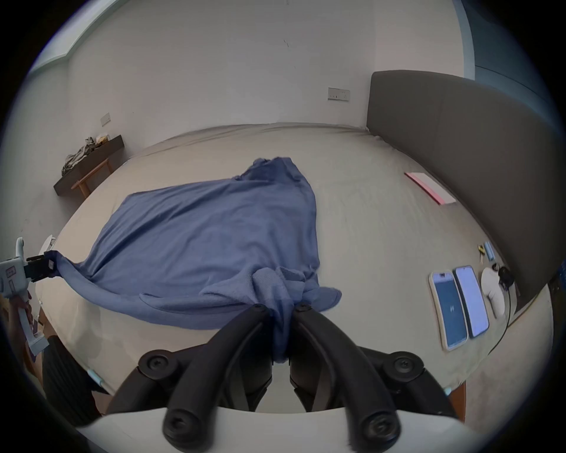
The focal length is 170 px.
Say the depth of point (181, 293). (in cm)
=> 22.9cm
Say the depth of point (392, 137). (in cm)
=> 79.6cm
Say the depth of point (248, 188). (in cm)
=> 42.6cm
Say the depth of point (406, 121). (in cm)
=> 63.0cm
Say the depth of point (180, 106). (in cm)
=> 93.6cm
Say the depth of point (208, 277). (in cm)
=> 25.2cm
